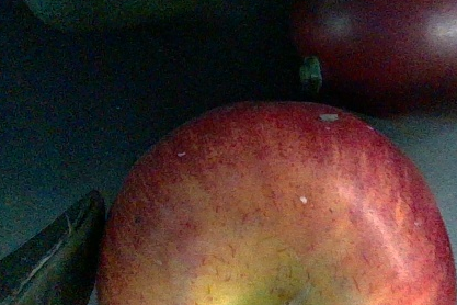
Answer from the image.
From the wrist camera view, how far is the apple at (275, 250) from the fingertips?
3.0 cm

